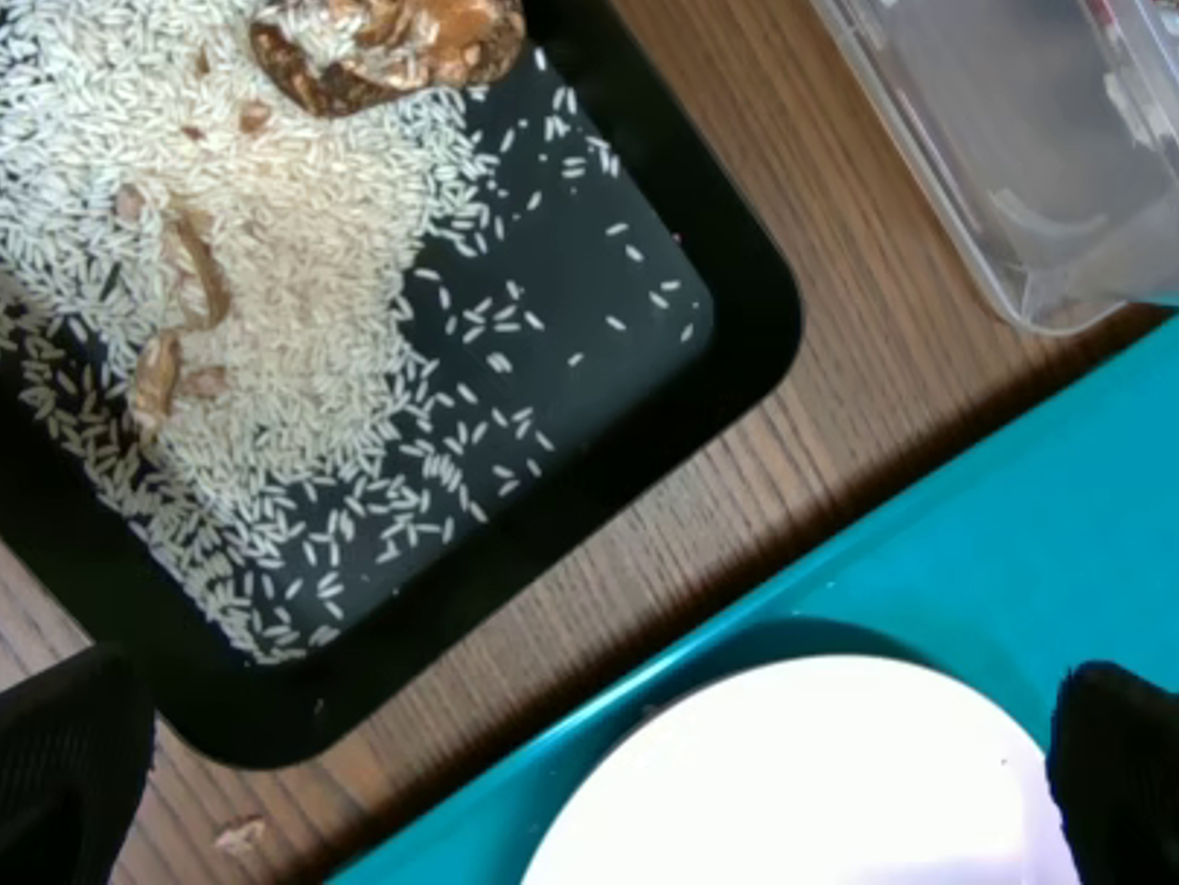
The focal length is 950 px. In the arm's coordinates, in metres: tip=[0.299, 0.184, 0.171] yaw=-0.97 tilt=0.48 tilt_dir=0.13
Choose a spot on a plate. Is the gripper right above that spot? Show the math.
Plate: pixel (836, 770)
Going straight down, the gripper lands at: (461, 464)
Gap right in the image ≈ 0.114 m
Gap up in the image ≈ -0.097 m
Image right, in the arm's axes = (cos(yaw), sin(yaw)) = (cos(-0.97), sin(-0.97)) = (0.565, -0.825)
Image up, in the arm's axes = (-sin(yaw), cos(yaw)) = (0.825, 0.565)
Move = gap right * image right + gap up * image up = 0.114 * (0.565, -0.825) + (-0.097) * (0.825, 0.565) = (-0.016, -0.149) m
Target = tip + move = (0.299, 0.184) + (-0.016, -0.149) = (0.283, 0.035) m
Length of the move = sqrt((-0.016)^2 + (-0.149)^2) = 0.150 m
Lined up (within 0.02 m)? 0.150 >= 0.02, so no
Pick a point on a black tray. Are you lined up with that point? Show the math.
Black tray: pixel (665, 371)
Going straight down, the gripper lands at: (461, 464)
Gap right in the image ≈ 0.059 m
Gap up in the image ≈ 0.026 m
Image right, in the arm's axes = (cos(yaw), sin(yaw)) = (cos(-0.97), sin(-0.97)) = (0.565, -0.825)
Image up, in the arm's axes = (-sin(yaw), cos(yaw)) = (0.825, 0.565)
Move = gap right * image right + gap up * image up = 0.059 * (0.565, -0.825) + 0.026 * (0.825, 0.565) = (0.055, -0.034) m
Target = tip + move = (0.299, 0.184) + (0.055, -0.034) = (0.354, 0.150) m
Length of the move = sqrt(0.055^2 + (-0.034)^2) = 0.065 m
Lined up (within 0.02 m)? 0.065 >= 0.02, so no
